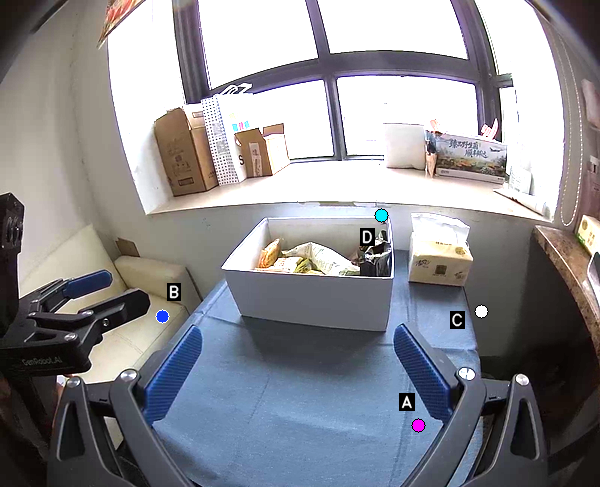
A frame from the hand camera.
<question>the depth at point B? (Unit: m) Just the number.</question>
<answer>0.88</answer>
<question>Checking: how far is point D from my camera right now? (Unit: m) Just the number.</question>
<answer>0.52</answer>
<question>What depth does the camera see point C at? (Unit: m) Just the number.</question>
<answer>0.55</answer>
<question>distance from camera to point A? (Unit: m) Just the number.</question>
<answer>0.22</answer>
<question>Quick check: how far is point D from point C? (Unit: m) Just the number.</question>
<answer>0.47</answer>
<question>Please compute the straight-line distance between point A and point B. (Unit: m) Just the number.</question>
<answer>1.00</answer>
